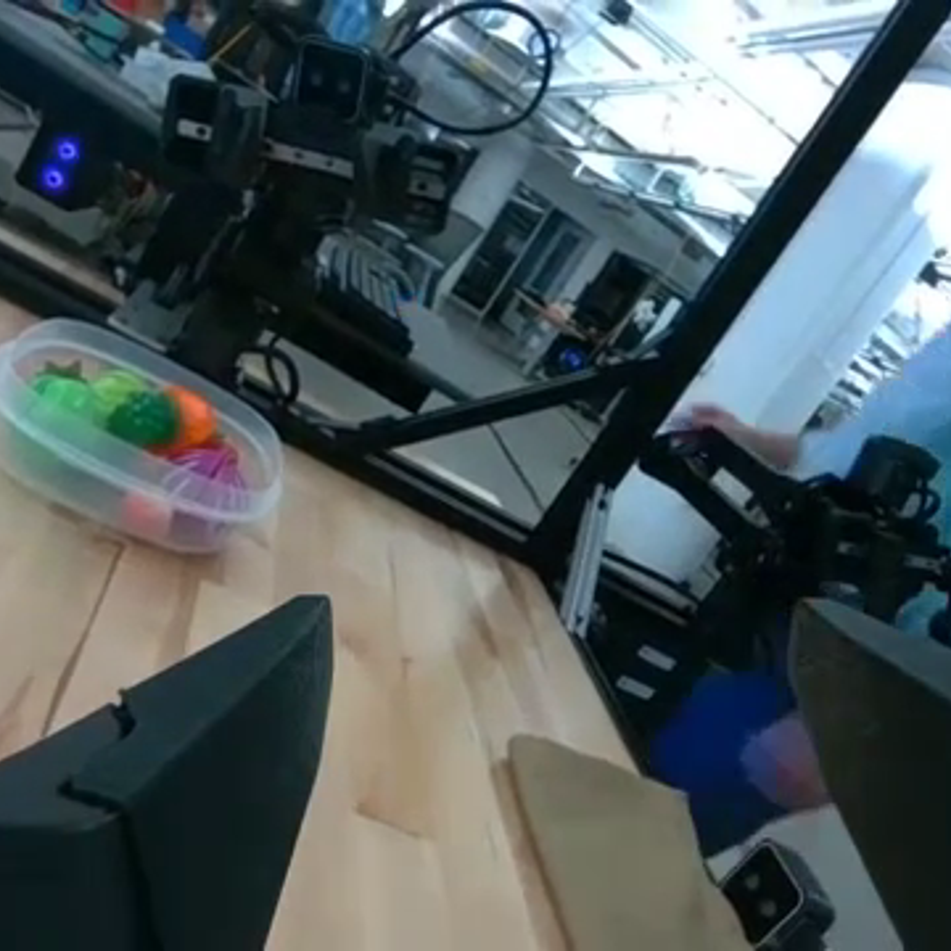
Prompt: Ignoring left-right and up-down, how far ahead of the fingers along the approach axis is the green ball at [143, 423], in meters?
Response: about 0.373 m

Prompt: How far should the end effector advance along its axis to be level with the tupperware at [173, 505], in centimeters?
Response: about 33.2 cm

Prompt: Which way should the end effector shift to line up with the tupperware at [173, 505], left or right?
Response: left

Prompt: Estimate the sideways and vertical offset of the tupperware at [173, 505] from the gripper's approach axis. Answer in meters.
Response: 0.182 m left, 0.113 m down

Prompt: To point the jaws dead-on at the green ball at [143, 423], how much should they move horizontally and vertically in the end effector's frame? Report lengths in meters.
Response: 0.209 m left, 0.079 m down

